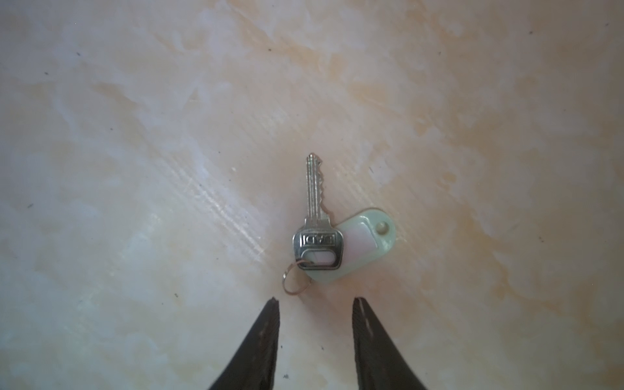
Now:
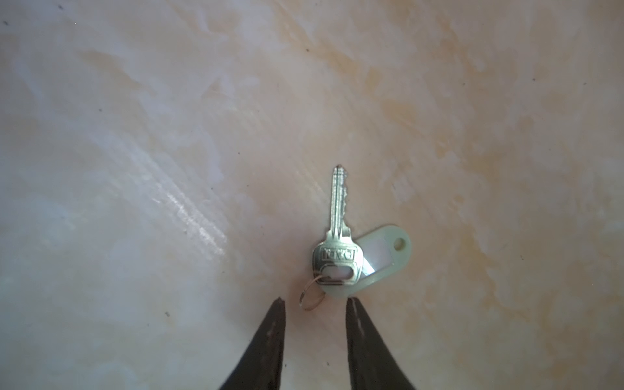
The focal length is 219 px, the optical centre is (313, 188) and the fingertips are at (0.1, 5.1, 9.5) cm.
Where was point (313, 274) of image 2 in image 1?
[295, 259]
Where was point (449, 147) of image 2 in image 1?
[430, 123]
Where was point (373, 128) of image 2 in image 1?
[343, 113]
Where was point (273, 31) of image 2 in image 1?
[237, 39]
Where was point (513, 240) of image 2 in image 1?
[526, 219]
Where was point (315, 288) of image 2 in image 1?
[299, 272]
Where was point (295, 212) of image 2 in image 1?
[275, 201]
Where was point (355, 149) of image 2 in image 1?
[326, 135]
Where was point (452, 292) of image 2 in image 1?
[453, 278]
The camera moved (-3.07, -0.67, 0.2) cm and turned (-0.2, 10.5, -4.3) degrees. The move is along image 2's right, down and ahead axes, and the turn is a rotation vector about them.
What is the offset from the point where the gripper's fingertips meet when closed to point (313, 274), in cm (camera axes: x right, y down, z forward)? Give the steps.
Match in image 1: (295, 259)
Lens distortion: small
Corrected for the turn = (295, 259) rotated by (0.2, -10.5, 4.3) degrees = (248, 257)
Shift in x = 248 − 313 = -65 px
Pixels from centre = 248 − 313 = -65 px
Depth = (focal length × move right − pixels from centre × move ahead) / shift = (219 × (-3.07) − (-65) × 0.2) / (-65) = (-672.33 − (-13)) / (-65) = -659.33 / (-65) = 10.1 cm
Right of the camera ≈ 0.0 cm
Down from the camera ≈ 3.7 cm
From the fingertips = (right, down, depth) − fingertips = (0.0, 3.7, 10.1) − (0.1, 5.1, 9.5) = (-0.1, -1.4, 0.6) cm
Would the fingertips close on that exact spot? maybe
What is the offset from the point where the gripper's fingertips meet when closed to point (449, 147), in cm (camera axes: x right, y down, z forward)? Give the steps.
Match in image 1: (430, 123)
Lens distortion: small
Corrected for the turn = (430, 123) rotated by (0.2, -10.5, 4.3) degrees = (387, 134)
Shift in x = 387 − 449 = -62 px
Pixels from centre = 387 − 313 = 74 px
Depth = (focal length × move right − pixels from centre × move ahead) / shift = (219 × (-3.07) − 74 × 0.2) / (-62) = (-672.33 − 14.8) / (-62) = -687.13 / (-62) = 11.1 cm
Right of the camera ≈ 6.9 cm
Down from the camera ≈ -1.9 cm
From the fingertips = (right, down, depth) − fingertips = (6.9, -1.9, 11.1) − (0.1, 5.1, 9.5) = (6.8, -7.0, 1.6) cm
Would the fingertips close on that exact spot? no
